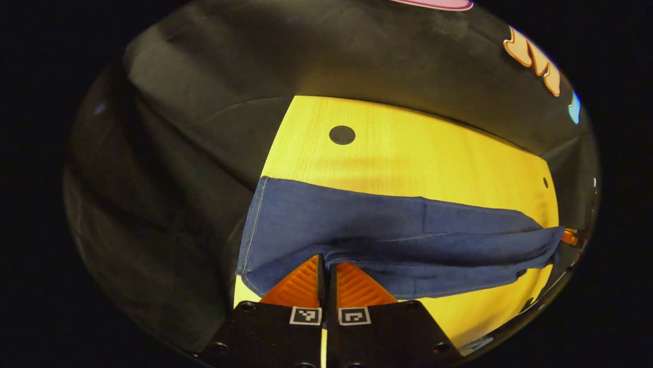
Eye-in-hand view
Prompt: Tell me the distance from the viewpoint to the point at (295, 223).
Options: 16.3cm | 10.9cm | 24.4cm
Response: 24.4cm

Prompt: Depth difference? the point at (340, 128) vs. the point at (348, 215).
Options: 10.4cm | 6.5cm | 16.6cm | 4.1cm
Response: 6.5cm

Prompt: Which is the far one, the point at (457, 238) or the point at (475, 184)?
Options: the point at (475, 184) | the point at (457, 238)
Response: the point at (475, 184)

